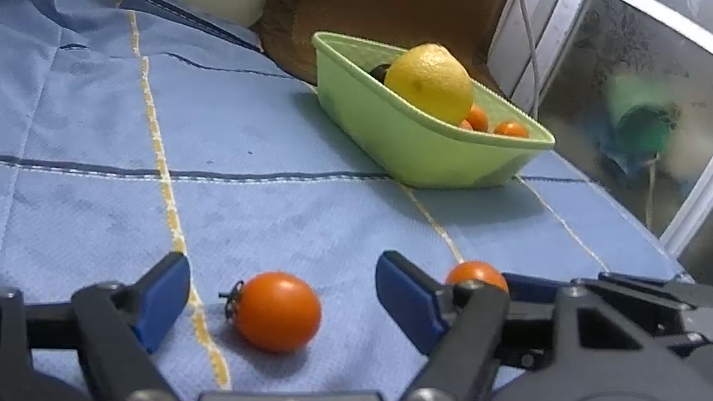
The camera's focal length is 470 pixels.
Q1. Is a gripper opening of 49mm wide enough to fit around the orange tomato near (276,312)?
A1. Yes

Q2. In image coordinates, is the big yellow citrus fruit near (428,77) located right or left of the orange tomato near (276,312)?
A2. Right

Q3. To get to the orange tomato near (276,312), which way along the depth axis does the big yellow citrus fruit near (428,77) move, closer to the camera or farther from it?
A3. Closer

